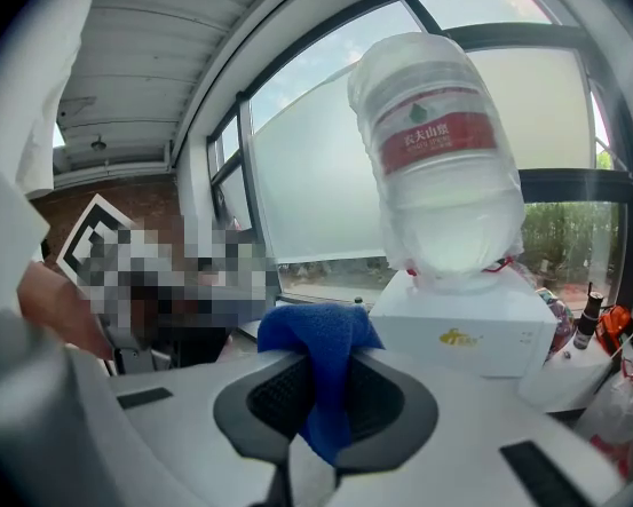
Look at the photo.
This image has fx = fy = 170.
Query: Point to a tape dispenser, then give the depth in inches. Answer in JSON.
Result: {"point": null, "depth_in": null}
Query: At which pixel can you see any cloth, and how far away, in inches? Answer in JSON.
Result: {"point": [317, 342], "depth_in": 3.5}
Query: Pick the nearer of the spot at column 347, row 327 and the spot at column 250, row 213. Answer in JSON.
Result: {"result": "spot at column 347, row 327"}
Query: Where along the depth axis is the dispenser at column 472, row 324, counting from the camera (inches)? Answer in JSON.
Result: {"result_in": 6.6}
